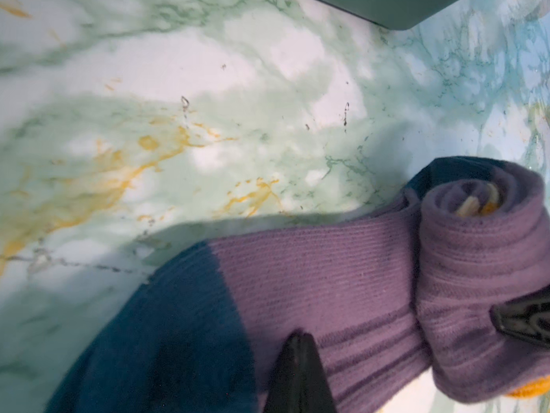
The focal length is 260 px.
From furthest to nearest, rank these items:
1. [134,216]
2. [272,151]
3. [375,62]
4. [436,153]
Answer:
[436,153], [375,62], [272,151], [134,216]

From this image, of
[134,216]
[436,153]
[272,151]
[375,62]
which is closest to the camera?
[134,216]

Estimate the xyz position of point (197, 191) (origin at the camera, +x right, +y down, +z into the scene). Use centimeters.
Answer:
(-2.5, -0.5, 8.9)

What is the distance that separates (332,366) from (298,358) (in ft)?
0.100

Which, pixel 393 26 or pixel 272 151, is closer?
pixel 272 151

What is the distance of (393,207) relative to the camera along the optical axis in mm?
128

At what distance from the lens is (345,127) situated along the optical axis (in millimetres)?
124

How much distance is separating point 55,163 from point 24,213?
0.013 metres

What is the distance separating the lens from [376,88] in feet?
0.455

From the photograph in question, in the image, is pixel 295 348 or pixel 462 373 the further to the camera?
pixel 462 373

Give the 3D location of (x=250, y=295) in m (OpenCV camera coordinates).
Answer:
(-0.007, 0.027, 0.087)

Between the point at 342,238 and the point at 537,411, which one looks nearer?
the point at 342,238

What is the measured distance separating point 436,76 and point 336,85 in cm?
10.1

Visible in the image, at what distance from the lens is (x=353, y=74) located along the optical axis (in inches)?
5.11

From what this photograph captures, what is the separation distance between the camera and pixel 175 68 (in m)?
0.088

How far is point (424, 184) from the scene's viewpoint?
134mm

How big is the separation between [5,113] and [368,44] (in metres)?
0.148

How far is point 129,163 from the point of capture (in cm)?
8.0

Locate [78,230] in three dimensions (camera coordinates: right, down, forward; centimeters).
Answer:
(-5.1, 0.6, 7.4)

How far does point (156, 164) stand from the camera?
0.084 m

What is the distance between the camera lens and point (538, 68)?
0.306 meters

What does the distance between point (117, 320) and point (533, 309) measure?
145mm

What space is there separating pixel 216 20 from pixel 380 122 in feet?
0.301
